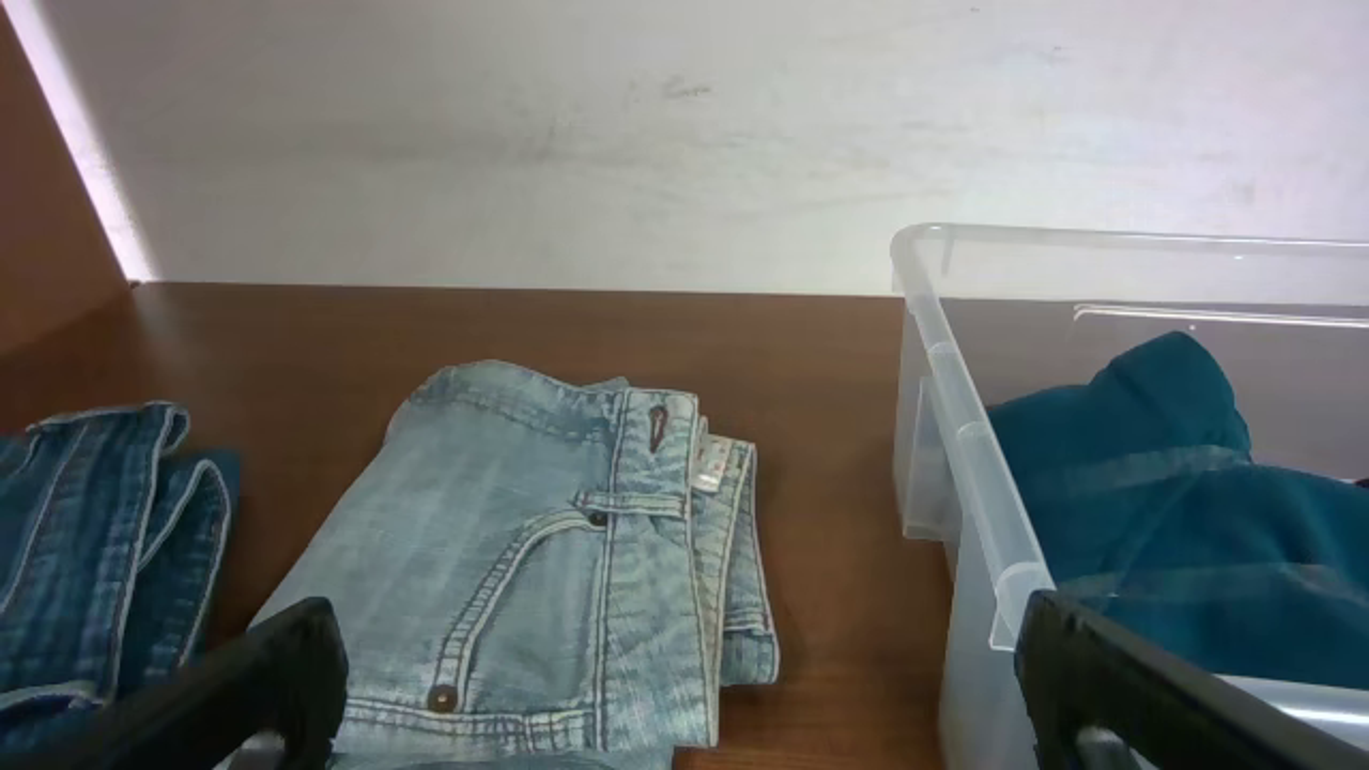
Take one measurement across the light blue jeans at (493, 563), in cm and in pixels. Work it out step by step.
Real size ~ 19.7 cm
Opposite edges: (298, 563), (760, 563)
Size in pixels = 760 - 298 = 462 px
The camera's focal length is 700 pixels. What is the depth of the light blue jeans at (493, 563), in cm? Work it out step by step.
Distance = focal length * real size / size in pixels = 700 * 19.7 / 462 = 29.8 cm
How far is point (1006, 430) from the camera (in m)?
0.319
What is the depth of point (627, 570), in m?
0.289
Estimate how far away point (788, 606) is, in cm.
31.8
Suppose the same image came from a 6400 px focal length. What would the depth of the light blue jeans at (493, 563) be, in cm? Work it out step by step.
Distance = focal length * real size / size in pixels = 6400 * 19.7 / 462 = 272.9 cm
